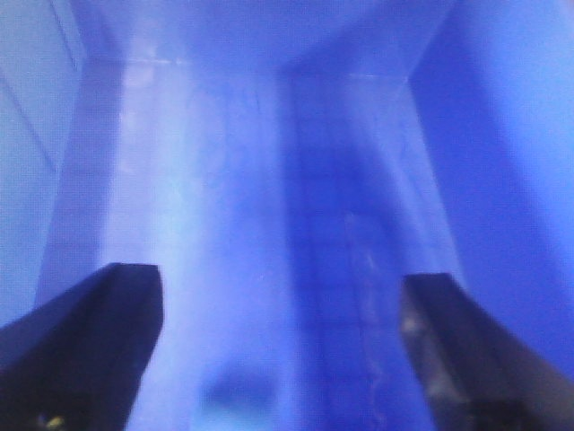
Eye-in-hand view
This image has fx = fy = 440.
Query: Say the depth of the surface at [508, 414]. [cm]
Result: About 6.9 cm
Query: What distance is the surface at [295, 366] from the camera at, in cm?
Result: About 29.7 cm
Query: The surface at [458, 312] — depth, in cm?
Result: About 9.2 cm
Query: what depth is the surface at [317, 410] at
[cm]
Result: About 28.6 cm
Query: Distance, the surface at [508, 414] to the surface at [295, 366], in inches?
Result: About 9.6 in
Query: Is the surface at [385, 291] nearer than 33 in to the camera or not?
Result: Yep
